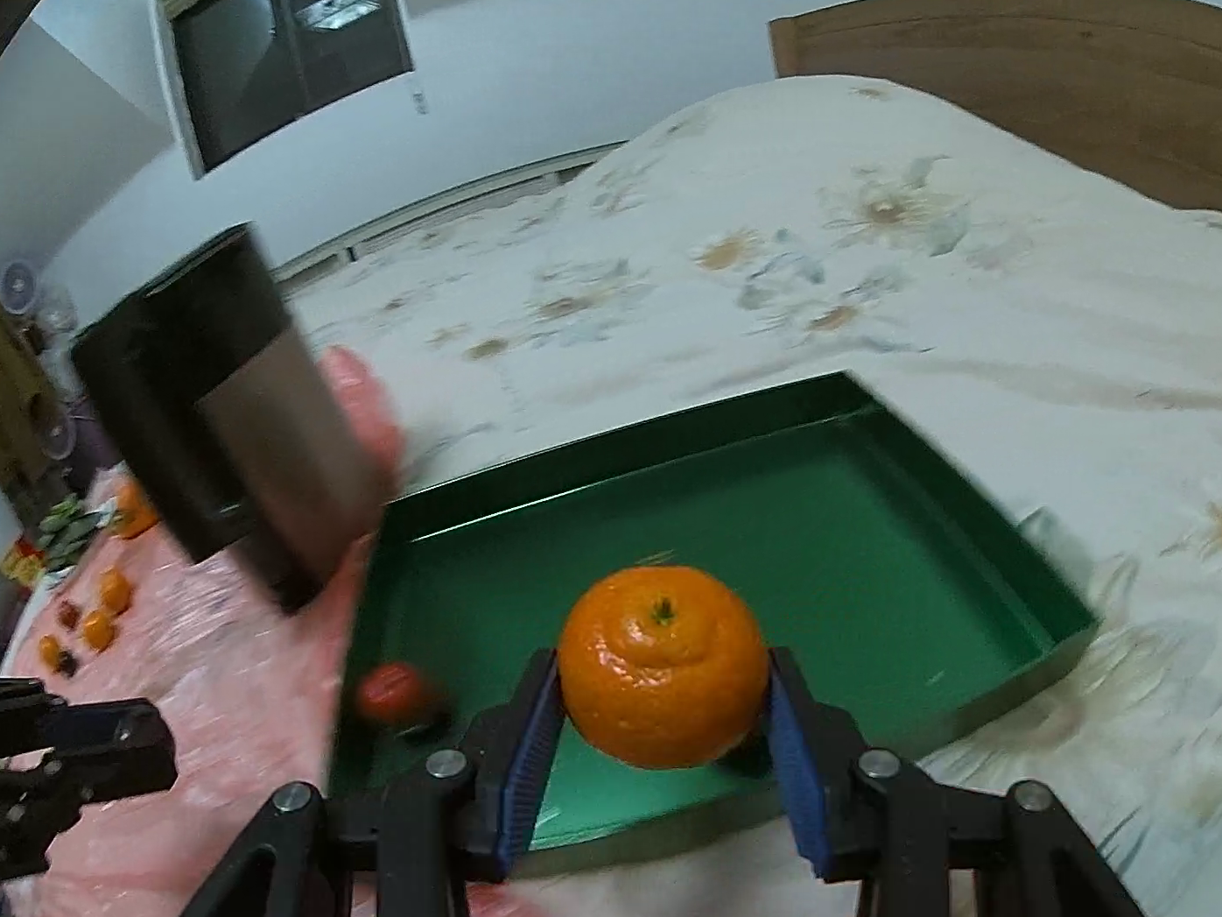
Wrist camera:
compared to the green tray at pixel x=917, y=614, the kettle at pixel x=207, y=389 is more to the left in this shot.
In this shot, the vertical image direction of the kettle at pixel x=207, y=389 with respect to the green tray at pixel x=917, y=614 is up.
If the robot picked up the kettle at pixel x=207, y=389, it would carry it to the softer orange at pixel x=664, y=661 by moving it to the right in the frame.
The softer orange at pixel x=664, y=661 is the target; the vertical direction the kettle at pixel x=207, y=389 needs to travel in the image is down.
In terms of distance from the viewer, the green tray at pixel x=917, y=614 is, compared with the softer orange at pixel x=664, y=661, farther.
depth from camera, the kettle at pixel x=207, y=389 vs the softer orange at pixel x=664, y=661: farther
